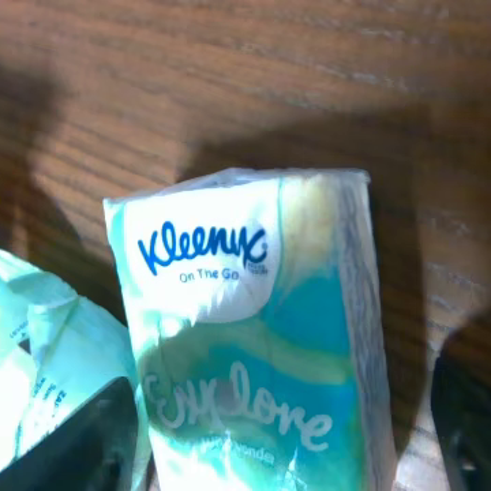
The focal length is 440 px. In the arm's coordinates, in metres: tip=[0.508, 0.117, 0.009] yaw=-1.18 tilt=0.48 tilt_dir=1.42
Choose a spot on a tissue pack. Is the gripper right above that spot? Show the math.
Tissue pack: at (261, 328)
Going straight down, the gripper lands at: (269, 405)
Gap right in the image ≈ 0.004 m
Gap up in the image ≈ 0.023 m
Image right, in the arm's axes = (cos(yaw), sin(yaw)) = (cos(-1.18), sin(-1.18)) = (0.381, -0.925)
Image up, in the arm's axes = (-sin(yaw), cos(yaw)) = (0.925, 0.381)
Move = gap right · image right + gap up · image up = 0.004 · (0.381, -0.925) + 0.023 · (0.925, 0.381) = (0.023, 0.005) m
New position = tip + move = (0.508, 0.117) + (0.023, 0.005) = (0.531, 0.122) m
Distance to move = √(0.023² + 0.005²) = 0.024 m
Lined up (within 0.02 m)? 0.024 ≥ 0.02, so no
